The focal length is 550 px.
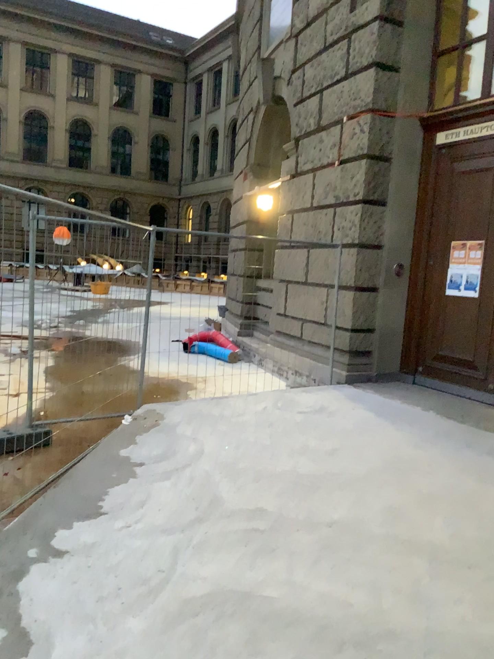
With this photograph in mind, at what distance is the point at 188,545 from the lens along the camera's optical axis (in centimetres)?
277

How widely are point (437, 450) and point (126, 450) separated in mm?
2382

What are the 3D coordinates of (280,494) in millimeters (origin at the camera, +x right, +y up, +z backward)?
(215, -1074, -3414)

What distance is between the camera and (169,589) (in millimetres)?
2408

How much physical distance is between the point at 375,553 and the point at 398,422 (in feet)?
7.31

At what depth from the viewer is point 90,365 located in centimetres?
411

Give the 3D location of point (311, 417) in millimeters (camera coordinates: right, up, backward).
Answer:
(595, -863, -4980)

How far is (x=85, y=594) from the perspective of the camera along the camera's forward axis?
2348 mm

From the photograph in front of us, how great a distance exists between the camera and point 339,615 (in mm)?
2307

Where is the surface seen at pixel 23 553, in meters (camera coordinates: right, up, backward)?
(-1.07, -1.11, -2.63)

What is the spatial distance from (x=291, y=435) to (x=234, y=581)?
81.2 inches

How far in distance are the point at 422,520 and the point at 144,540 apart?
5.20 ft

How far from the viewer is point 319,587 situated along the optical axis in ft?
8.15

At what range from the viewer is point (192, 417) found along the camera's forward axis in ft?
15.9

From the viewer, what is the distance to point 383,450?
13.8 ft

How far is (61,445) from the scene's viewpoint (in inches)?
156

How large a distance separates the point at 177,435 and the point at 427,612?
244 cm
